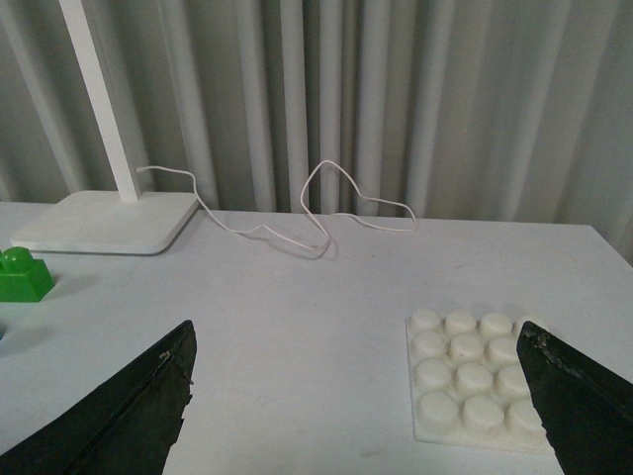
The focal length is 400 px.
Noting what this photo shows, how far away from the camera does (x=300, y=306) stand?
1.346 ft

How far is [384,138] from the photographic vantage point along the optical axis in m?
0.560

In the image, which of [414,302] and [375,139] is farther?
[375,139]

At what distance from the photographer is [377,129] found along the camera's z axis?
53.4cm

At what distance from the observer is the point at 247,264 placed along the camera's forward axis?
474 mm

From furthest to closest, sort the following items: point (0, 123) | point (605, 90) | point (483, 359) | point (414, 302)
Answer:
1. point (0, 123)
2. point (605, 90)
3. point (414, 302)
4. point (483, 359)

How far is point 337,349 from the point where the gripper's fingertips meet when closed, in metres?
0.269

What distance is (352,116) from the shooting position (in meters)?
0.548

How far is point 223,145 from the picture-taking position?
60.4 cm

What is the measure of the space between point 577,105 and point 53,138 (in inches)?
30.25

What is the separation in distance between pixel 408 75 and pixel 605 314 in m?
0.364

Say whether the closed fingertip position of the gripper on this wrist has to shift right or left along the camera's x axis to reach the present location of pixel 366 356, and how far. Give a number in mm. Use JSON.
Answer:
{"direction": "right", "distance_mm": 36}

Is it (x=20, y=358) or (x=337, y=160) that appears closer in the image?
(x=20, y=358)

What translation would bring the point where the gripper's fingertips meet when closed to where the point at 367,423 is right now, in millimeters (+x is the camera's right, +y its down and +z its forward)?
(30, 114, 195)

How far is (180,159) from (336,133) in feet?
0.851

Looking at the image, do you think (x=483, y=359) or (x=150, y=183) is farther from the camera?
(x=150, y=183)

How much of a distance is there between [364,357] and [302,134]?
32.9cm

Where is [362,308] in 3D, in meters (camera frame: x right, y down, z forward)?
(0.047, 0.068, 0.406)

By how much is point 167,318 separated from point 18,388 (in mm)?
128

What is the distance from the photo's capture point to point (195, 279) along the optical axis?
1.475ft

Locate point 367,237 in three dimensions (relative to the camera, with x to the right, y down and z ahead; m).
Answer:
(0.067, -0.006, 0.523)

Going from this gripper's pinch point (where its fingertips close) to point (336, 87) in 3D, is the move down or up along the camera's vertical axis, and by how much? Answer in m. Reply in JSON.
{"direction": "up", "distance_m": 0.223}

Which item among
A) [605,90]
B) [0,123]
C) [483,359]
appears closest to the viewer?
[483,359]

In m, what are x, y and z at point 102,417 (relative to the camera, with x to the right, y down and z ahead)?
(-0.037, 0.030, 0.066)

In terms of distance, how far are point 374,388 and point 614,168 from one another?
19.07 inches

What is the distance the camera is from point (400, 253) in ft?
1.608

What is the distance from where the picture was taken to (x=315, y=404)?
310 mm
